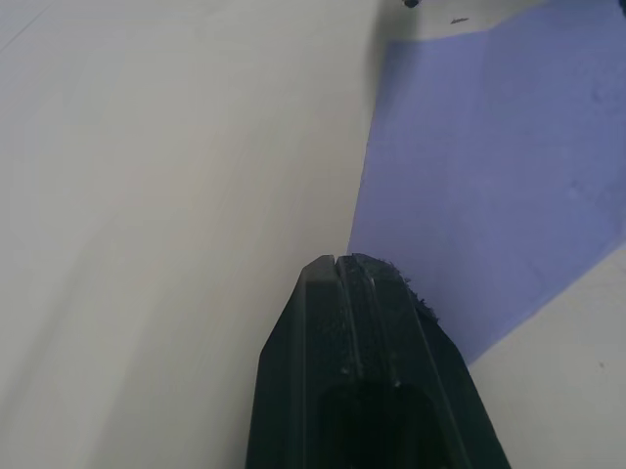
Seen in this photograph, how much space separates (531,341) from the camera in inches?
3.25

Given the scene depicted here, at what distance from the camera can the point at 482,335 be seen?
8.3cm

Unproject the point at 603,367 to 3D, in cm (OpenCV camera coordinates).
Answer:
(5.9, 2.7, 7.7)

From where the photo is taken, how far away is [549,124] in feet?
0.340

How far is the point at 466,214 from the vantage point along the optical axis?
0.099 meters

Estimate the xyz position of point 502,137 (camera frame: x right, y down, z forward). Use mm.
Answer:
(53, -27, 107)

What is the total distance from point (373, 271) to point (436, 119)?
6.6 centimetres

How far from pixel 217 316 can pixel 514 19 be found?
0.138 m

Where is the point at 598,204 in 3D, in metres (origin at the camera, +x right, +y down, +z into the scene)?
(0.069, -0.007, 0.093)

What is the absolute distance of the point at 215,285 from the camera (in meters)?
0.107

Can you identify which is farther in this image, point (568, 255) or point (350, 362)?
point (568, 255)

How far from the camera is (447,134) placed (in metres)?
0.113

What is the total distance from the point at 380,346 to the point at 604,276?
62mm

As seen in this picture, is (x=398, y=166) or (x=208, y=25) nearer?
(x=398, y=166)

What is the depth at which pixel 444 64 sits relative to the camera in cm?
13.0

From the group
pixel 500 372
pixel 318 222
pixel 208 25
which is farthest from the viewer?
pixel 208 25

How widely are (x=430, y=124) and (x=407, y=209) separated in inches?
1.21

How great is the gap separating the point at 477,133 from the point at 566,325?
0.185ft

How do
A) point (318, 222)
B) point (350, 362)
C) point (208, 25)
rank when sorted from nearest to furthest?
point (350, 362) → point (318, 222) → point (208, 25)

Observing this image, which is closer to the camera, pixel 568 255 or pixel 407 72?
pixel 568 255

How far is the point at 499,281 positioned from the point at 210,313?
7.2 cm

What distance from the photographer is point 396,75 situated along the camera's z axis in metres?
0.136

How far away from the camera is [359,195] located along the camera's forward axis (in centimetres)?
11.3
